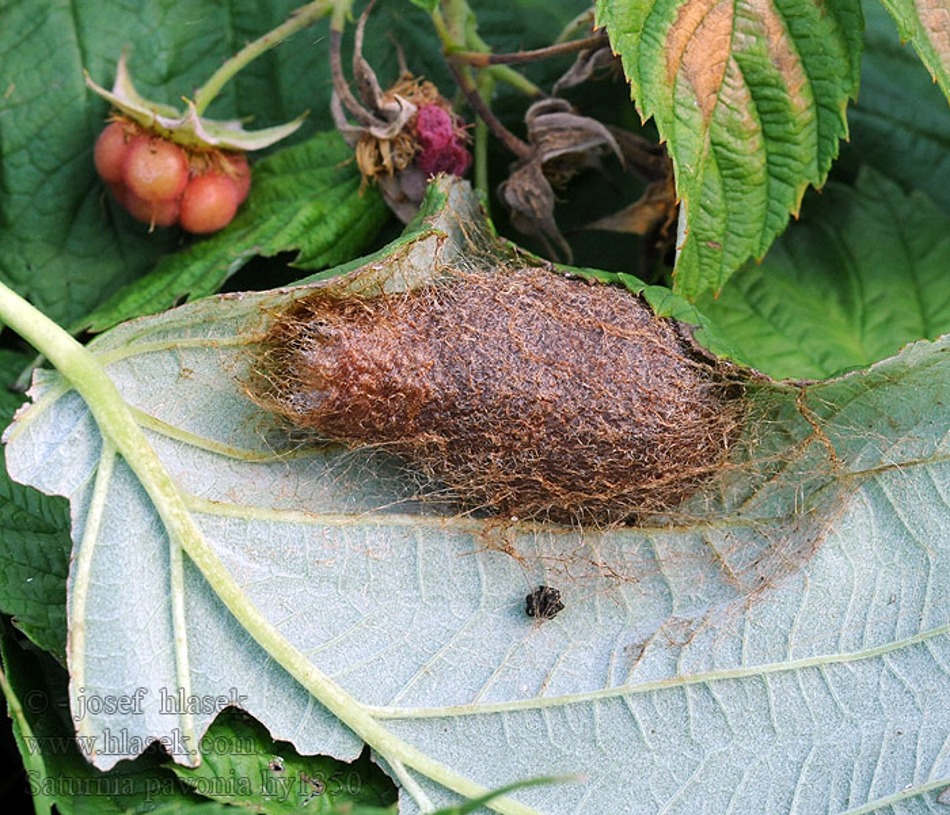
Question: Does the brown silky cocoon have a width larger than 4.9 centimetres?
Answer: No

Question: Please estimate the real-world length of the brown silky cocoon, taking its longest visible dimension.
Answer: 4 centimetres

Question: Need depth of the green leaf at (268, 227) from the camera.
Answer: 14 centimetres

